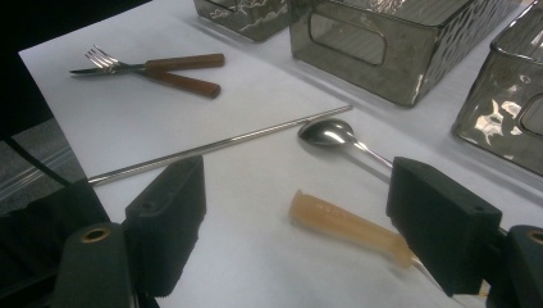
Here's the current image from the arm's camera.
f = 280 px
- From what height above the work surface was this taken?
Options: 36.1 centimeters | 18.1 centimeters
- 18.1 centimeters
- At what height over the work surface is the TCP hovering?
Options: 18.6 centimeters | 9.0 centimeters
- 9.0 centimeters
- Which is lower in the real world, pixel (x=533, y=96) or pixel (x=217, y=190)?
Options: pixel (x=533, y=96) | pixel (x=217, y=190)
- pixel (x=217, y=190)
